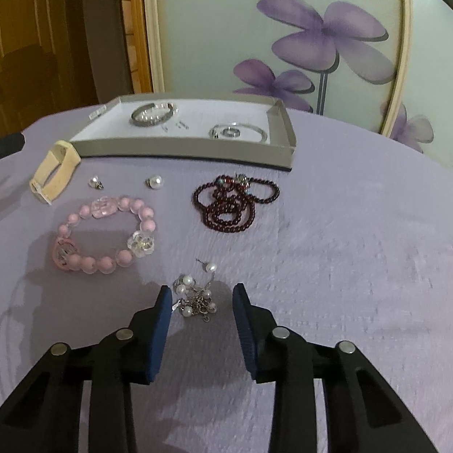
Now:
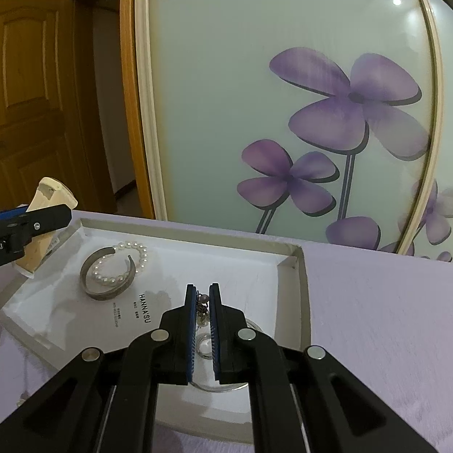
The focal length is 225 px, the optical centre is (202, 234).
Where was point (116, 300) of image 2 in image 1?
[161, 124]
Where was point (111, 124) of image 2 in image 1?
[100, 64]
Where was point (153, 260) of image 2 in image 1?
[182, 110]
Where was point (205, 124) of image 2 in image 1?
[202, 47]
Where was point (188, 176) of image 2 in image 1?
[188, 88]
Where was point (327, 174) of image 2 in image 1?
[304, 87]
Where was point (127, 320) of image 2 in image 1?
[173, 130]
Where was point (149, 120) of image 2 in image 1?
[154, 45]
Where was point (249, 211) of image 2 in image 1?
hidden
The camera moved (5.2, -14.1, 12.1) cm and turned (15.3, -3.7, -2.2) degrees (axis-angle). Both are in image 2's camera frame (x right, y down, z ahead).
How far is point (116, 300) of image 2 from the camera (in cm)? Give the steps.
Same point in image 1: (161, 124)
Lens distortion: too large to triangulate
Depth ≈ 20.5 cm
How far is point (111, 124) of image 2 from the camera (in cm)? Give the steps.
Same point in image 1: (100, 64)
Lens distortion: too large to triangulate
Depth ≈ 175.1 cm
